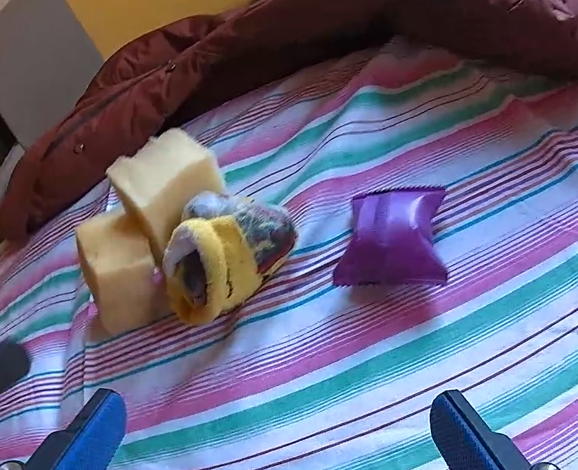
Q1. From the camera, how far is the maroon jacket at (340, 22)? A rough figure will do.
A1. about 29 centimeters

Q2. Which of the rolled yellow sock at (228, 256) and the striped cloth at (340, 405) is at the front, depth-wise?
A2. the striped cloth

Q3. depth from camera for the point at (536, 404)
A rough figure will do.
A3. about 12 centimeters

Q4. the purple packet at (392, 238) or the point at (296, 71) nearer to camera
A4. the purple packet at (392, 238)

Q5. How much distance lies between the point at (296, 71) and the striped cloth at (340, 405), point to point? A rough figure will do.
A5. about 30 centimeters

